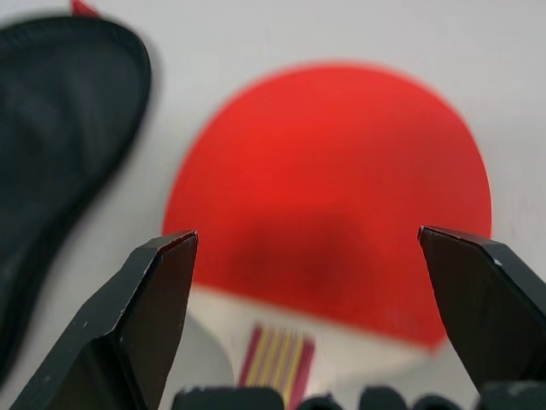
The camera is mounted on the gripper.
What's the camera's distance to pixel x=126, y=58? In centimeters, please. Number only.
23.9

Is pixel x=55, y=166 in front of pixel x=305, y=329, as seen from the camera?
no

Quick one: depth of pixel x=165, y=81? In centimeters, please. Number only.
23.3

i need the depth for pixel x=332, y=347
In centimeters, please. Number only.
13.6

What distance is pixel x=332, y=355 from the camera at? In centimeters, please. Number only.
13.6

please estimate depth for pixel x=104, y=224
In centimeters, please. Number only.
18.8

